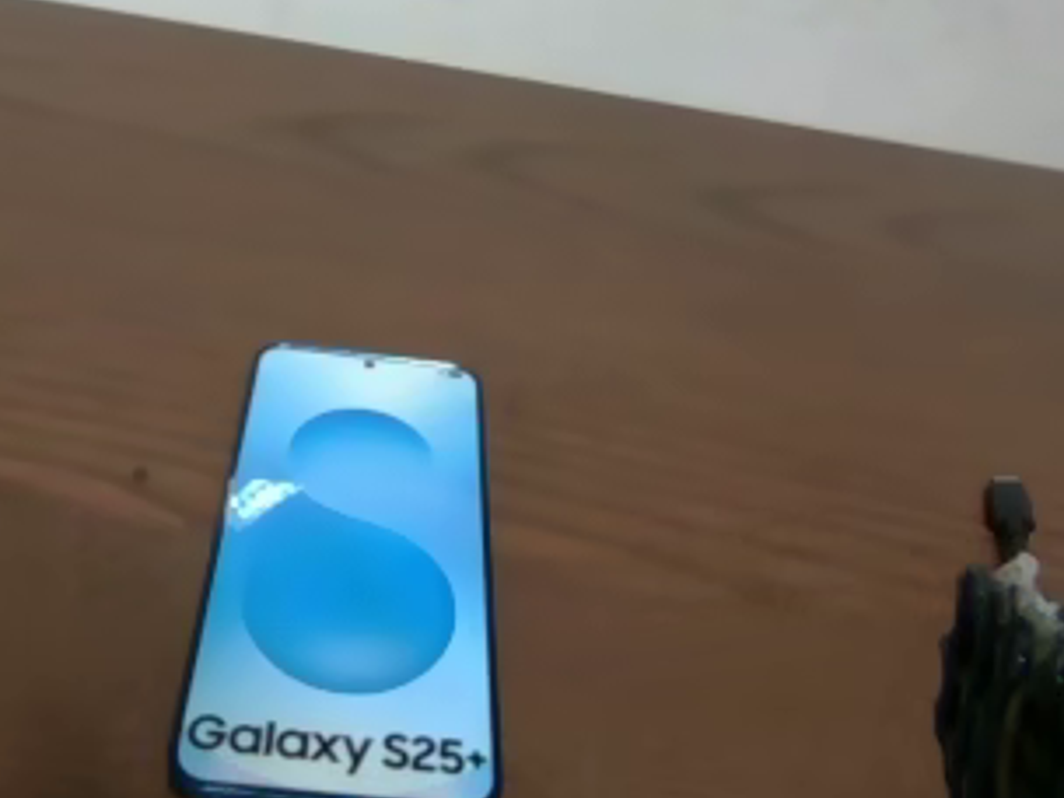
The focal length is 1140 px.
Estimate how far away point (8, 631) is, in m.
0.278
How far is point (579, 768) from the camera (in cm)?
27.2
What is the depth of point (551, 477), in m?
0.356
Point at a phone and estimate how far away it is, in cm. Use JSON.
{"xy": [341, 691], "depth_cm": 26.9}
